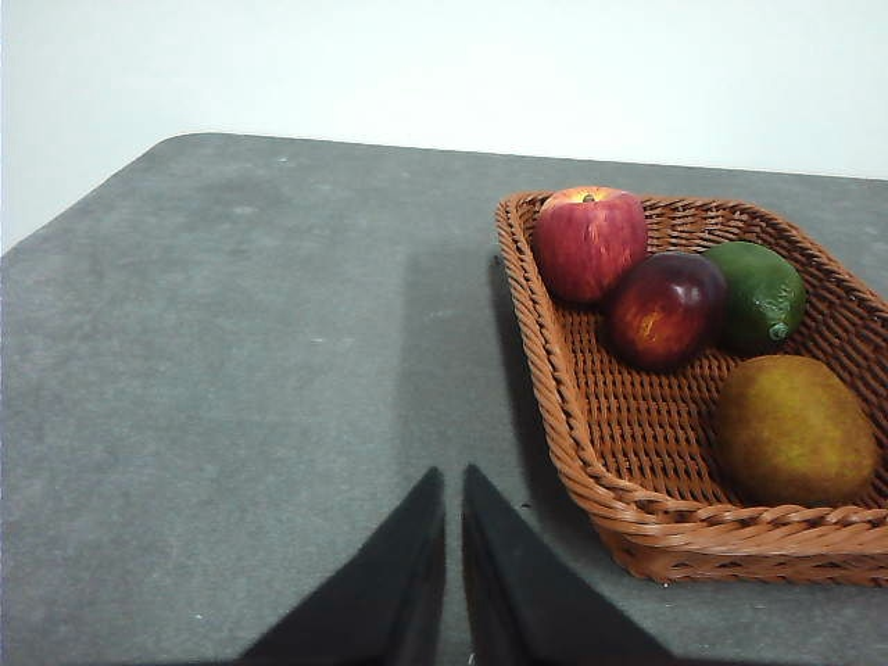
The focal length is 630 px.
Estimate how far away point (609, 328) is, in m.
0.347
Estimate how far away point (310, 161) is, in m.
0.640
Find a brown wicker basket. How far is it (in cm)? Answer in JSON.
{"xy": [611, 486], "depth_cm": 20.2}
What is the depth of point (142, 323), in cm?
36.8
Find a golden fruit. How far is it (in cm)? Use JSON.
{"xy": [794, 432], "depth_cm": 24.9}
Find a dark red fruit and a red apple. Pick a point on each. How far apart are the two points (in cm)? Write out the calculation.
Dark red fruit: pixel (665, 310), depth ~ 32.1 cm
Red apple: pixel (590, 243), depth ~ 36.5 cm
Offset across the image ~ 4.9 cm
Depth offset = 36.5 - 32.1 = 4.4 cm
Total distance = sqrt(offset across the image**2 + depth offset**2) = sqrt(4.9**2 + 4.4**2) = 6.6 cm
